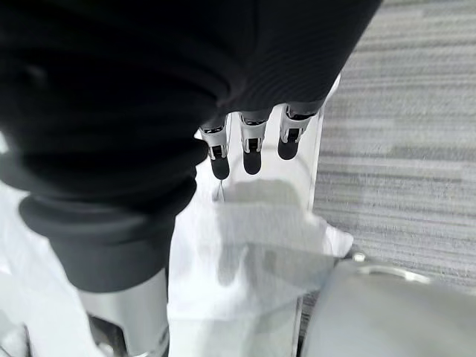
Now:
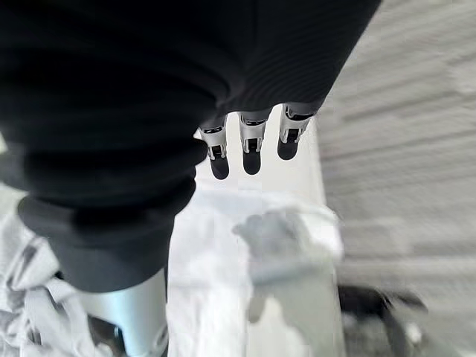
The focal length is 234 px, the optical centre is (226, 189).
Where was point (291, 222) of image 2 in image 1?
hidden
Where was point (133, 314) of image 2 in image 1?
on the gripper
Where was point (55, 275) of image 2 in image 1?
hidden
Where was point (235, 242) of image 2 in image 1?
hidden
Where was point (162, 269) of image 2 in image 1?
on the gripper
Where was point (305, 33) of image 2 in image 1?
on the gripper
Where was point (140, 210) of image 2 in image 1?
on the gripper
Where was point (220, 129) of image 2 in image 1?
on the gripper
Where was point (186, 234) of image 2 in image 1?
hidden
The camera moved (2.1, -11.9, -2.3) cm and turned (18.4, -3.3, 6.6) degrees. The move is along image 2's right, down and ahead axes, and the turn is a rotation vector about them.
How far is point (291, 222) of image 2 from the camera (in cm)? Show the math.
Match in image 1: hidden, so can't triangulate
Estimated depth: about 25.8 cm
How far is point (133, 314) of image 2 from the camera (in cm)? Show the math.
Match in image 1: it moves with the camera, so can't triangulate
Estimated depth: about 5.9 cm
